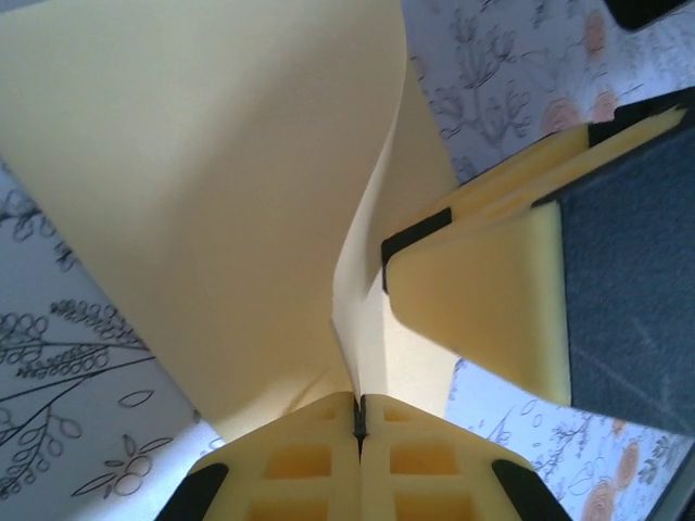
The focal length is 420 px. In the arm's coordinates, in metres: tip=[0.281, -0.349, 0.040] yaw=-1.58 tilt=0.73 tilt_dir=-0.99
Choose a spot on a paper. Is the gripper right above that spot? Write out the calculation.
Paper: pixel (217, 185)
Spot straight below the gripper: (302, 383)
Offset right in the image: about -0.021 m
Offset up in the image: about 0.052 m
Image right, in the arm's axes = (cos(yaw), sin(yaw)) = (cos(-1.58), sin(-1.58)) = (-0.009, -1.000)
Image up, in the arm's axes = (-sin(yaw), cos(yaw)) = (1.000, -0.009)
Move = offset right * image right + offset up * image up = -0.021 * (-0.009, -1.000) + 0.052 * (1.000, -0.009) = (0.052, 0.021) m
Target = tip + move = (0.281, -0.349) + (0.052, 0.021) = (0.333, -0.328) m
Length of the move = sqrt(0.052^2 + 0.021^2) = 0.056 m
Lined up (within 0.02 m)? 0.056 >= 0.02, so no
